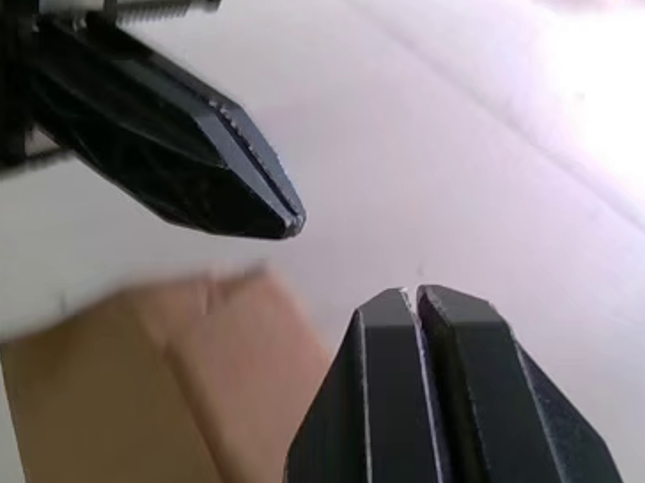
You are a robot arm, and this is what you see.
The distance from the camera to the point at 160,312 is 0.155 m.
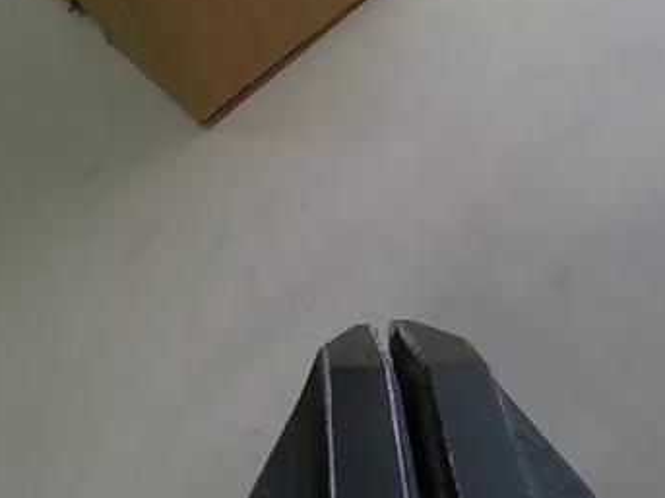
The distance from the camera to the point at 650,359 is 0.118 m.
